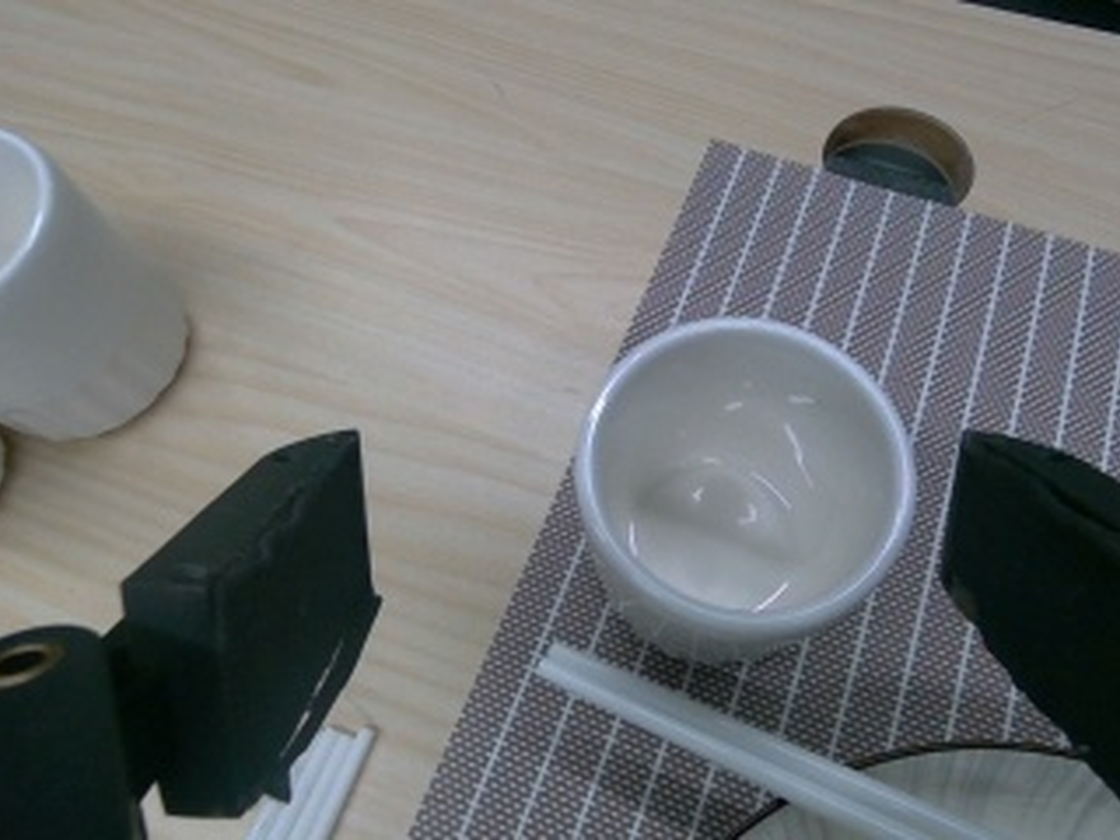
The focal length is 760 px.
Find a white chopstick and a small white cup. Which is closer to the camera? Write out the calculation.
White chopstick: at (722, 719), depth ≈ 15.6 cm
Small white cup: at (743, 474), depth ≈ 21.1 cm
Depths: 15.6 < 21.1
Closer to the camera: white chopstick
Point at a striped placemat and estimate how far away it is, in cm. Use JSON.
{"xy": [1072, 351], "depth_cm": 22.5}
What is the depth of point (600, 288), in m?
0.242
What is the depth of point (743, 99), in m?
0.272
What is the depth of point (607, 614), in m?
0.201
